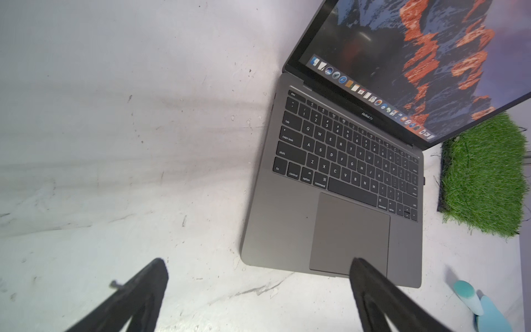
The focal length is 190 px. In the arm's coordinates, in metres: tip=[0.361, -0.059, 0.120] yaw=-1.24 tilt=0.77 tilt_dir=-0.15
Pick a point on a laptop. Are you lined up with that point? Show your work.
Laptop: at (390, 80)
Going straight down, the gripper lands at: (219, 237)
Error right in the image ≈ 0.193 m
Error up in the image ≈ 0.174 m
Image right, in the arm's axes = (cos(yaw), sin(yaw)) = (cos(-1.24), sin(-1.24)) = (0.325, -0.946)
Image up, in the arm's axes = (-sin(yaw), cos(yaw)) = (0.946, 0.325)
Move = error right × image right + error up × image up = 0.193 × (0.325, -0.946) + 0.174 × (0.946, 0.325) = (0.227, -0.126) m
Target = tip + move = (0.361, -0.059) + (0.227, -0.126) = (0.588, -0.185) m
Length of the move = √(0.227² + (-0.126)²) = 0.260 m
Lined up (within 0.02 m)? 0.260 ≥ 0.02, so no
